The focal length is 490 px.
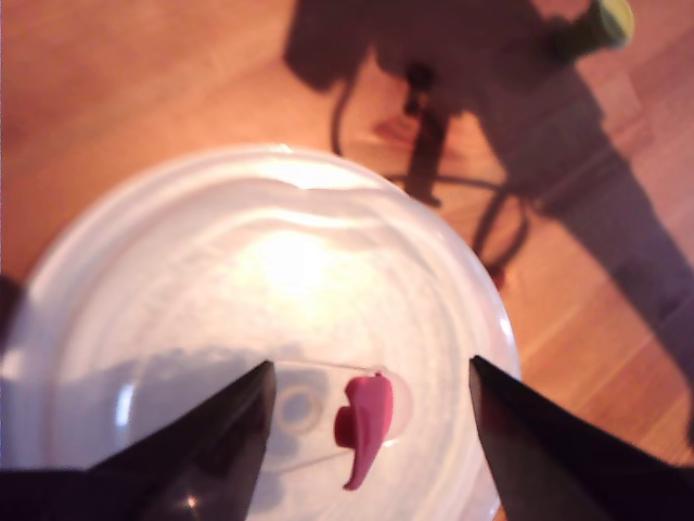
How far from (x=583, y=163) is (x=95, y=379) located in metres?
0.271

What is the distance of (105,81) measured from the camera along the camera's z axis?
0.637 ft

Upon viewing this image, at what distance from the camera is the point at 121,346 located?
0.600 feet

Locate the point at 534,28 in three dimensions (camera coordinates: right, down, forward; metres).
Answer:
(0.098, -0.135, 0.276)

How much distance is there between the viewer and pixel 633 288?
29.9 cm

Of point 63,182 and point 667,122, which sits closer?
point 63,182

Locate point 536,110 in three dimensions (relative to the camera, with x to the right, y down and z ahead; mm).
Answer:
(99, -89, 275)

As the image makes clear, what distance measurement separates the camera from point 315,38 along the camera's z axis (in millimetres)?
227

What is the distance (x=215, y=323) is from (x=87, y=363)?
0.153 ft

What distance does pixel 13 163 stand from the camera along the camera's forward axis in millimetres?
182

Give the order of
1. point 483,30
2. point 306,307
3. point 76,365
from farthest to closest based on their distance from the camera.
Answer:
point 483,30
point 306,307
point 76,365

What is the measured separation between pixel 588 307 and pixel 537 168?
8.6 centimetres

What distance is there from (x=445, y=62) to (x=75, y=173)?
0.591 feet

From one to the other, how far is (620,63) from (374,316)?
8.81 inches

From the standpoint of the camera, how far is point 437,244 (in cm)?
23.8

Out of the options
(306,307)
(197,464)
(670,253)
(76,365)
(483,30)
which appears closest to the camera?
(197,464)

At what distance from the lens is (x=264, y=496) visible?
20.6 cm

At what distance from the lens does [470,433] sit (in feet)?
0.804

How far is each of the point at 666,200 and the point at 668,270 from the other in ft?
0.147

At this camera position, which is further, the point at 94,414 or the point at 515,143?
the point at 515,143

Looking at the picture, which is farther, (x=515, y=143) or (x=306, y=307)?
(x=515, y=143)

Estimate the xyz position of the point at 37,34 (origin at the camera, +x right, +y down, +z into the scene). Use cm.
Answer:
(-12.2, -9.0, 18.6)

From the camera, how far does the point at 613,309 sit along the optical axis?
293mm
